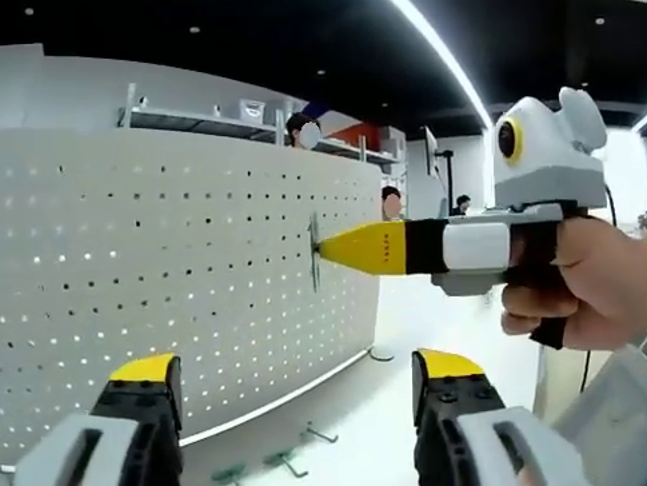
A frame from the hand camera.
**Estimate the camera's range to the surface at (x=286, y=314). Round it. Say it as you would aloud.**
thirty-seven centimetres

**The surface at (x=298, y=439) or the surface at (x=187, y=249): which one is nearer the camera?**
the surface at (x=187, y=249)

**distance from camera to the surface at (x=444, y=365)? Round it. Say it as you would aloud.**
nine centimetres

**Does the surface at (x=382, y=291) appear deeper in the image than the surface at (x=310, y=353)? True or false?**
true

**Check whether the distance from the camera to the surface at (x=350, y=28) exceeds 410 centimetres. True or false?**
false

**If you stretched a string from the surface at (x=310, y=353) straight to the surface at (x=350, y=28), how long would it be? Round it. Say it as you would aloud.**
two hundred eighty-seven centimetres

